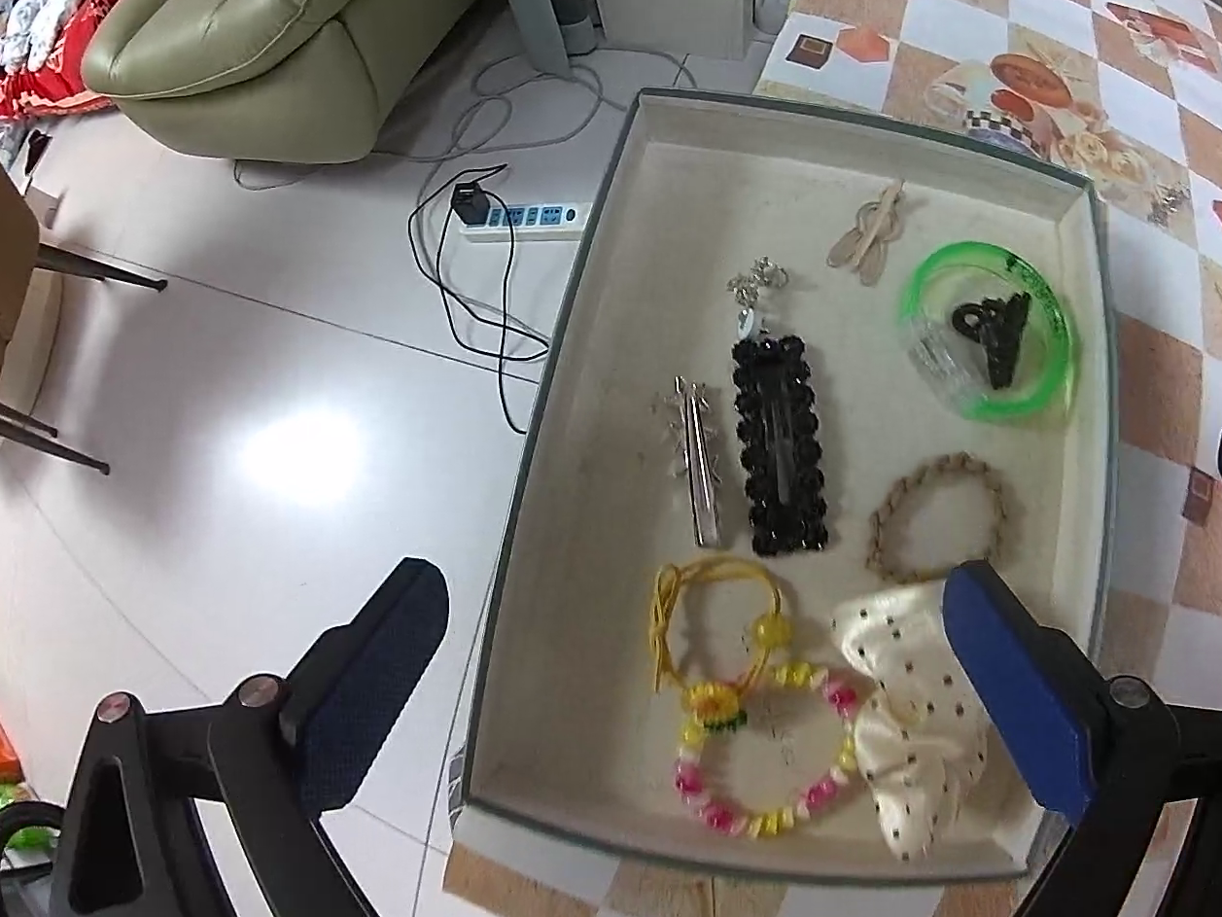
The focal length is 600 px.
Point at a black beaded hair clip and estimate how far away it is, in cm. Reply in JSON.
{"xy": [779, 446], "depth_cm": 21.3}
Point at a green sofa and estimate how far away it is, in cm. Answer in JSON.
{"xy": [299, 9], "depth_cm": 48.1}
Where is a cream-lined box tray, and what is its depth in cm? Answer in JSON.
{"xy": [591, 271], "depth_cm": 22.5}
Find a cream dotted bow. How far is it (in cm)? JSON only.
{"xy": [891, 739], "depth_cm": 14.5}
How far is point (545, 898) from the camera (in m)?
0.172
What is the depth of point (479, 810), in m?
0.159
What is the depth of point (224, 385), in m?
0.874
